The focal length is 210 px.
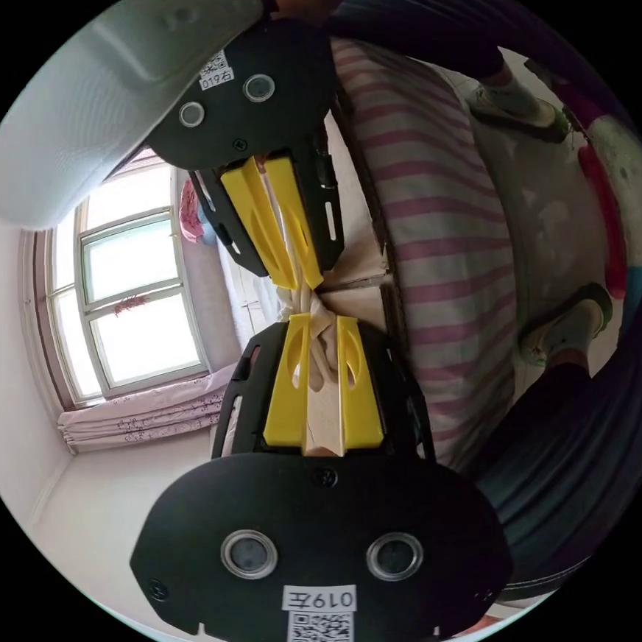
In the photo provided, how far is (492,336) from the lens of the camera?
0.844 feet

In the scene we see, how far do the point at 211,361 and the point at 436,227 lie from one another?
11.037 feet

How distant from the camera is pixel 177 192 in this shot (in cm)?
255.4

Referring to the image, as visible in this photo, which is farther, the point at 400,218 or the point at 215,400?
the point at 215,400

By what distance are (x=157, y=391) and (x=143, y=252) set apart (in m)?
2.303

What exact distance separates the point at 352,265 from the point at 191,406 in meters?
3.288

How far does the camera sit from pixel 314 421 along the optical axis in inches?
22.65

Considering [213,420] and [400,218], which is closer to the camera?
[400,218]

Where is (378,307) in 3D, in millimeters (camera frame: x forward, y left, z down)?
(238, -67, -16)

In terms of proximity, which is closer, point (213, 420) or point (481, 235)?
point (481, 235)

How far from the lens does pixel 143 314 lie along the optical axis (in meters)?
2.702

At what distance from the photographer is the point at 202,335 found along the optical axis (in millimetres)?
2868

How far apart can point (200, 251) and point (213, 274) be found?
0.427 m

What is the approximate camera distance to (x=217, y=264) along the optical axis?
2.870m

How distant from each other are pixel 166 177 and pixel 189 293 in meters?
2.620

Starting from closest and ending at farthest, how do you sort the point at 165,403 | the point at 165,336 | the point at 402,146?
the point at 402,146 → the point at 165,403 → the point at 165,336

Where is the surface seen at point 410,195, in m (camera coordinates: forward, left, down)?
(0.212, -0.110, -0.152)

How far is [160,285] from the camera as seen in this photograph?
279.4 centimetres

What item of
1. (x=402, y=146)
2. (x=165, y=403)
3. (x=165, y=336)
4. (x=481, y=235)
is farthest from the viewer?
(x=165, y=336)

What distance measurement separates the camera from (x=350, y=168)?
214mm

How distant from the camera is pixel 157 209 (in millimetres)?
2666

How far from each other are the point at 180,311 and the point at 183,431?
1.890 m

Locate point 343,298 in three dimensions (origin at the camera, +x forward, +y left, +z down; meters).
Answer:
(0.293, -0.032, -0.032)
